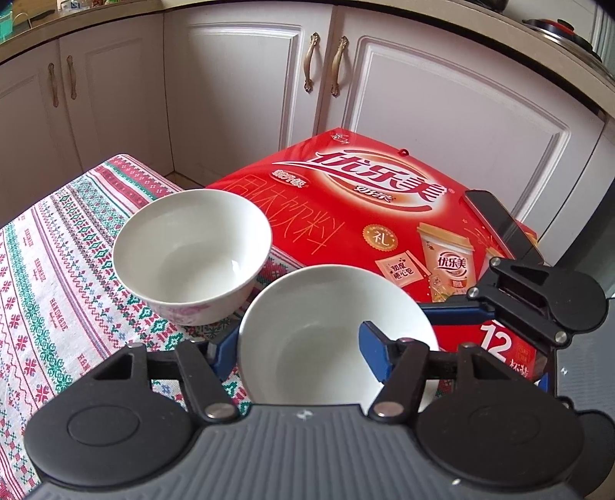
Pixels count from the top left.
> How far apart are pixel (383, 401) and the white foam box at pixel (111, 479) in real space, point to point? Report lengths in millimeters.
Can't see any white foam box
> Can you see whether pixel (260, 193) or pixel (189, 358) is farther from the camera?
Pixel (260, 193)
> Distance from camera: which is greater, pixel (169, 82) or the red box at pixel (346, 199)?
Pixel (169, 82)
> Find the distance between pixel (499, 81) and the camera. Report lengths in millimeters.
358 mm
